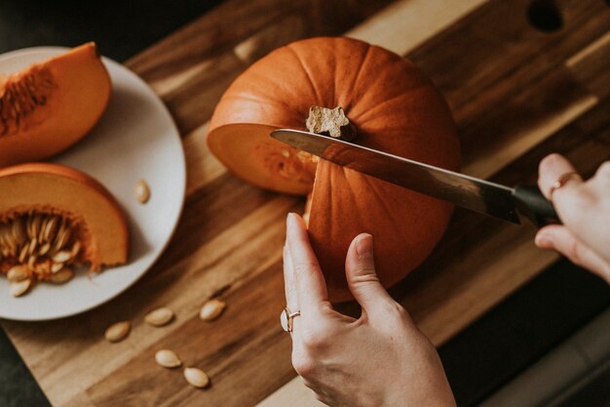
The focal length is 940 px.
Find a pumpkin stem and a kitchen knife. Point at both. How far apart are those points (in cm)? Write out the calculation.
Pumpkin stem: pixel (330, 123), depth ≈ 71.2 cm
Kitchen knife: pixel (429, 178), depth ≈ 71.2 cm
Gap across the image ≈ 8.5 cm
Depth gap = 71.2 - 71.2 = 0.0 cm
Distance = √(gap across the image² + depth gap²) = √(8.5² + 0.0²) = 8.5 cm
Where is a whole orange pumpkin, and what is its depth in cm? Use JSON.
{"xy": [330, 185], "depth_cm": 72.5}
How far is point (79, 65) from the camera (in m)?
0.788
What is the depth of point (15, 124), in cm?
78.9
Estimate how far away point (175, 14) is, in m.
0.902
